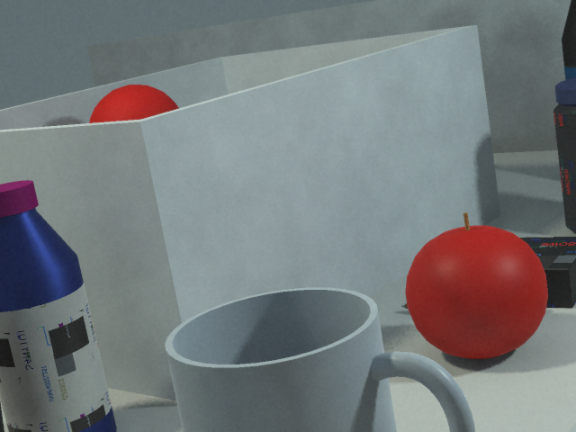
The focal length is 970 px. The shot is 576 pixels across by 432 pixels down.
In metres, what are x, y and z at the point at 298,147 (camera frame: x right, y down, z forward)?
(0.007, -0.046, 0.643)

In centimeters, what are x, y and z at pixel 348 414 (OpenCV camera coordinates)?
(2.3, 7.6, 37.1)

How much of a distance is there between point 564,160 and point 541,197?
15.7 centimetres

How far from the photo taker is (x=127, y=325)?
59.3 centimetres

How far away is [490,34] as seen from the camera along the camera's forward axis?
114.2 cm

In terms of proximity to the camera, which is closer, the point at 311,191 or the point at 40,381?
the point at 40,381

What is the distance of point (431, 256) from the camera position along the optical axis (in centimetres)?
55.0

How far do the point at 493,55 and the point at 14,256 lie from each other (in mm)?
778

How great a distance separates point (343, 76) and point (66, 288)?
0.265m

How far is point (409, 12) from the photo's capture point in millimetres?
1194

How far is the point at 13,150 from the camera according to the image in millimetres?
613

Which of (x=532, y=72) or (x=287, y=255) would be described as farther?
(x=532, y=72)

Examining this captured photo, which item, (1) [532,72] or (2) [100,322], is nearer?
(2) [100,322]

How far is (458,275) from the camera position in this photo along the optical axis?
1.750 ft

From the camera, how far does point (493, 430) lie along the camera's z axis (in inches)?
18.86

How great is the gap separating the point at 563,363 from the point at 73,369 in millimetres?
270

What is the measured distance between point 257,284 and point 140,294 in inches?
3.05

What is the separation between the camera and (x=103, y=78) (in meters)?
1.522

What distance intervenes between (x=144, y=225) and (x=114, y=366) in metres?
0.109

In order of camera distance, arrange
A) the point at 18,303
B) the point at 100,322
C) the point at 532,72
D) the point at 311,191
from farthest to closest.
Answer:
1. the point at 532,72
2. the point at 311,191
3. the point at 100,322
4. the point at 18,303

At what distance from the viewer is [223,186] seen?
0.587 m

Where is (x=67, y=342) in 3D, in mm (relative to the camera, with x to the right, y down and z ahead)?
(-118, 68, 518)

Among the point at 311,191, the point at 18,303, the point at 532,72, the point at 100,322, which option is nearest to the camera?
the point at 18,303
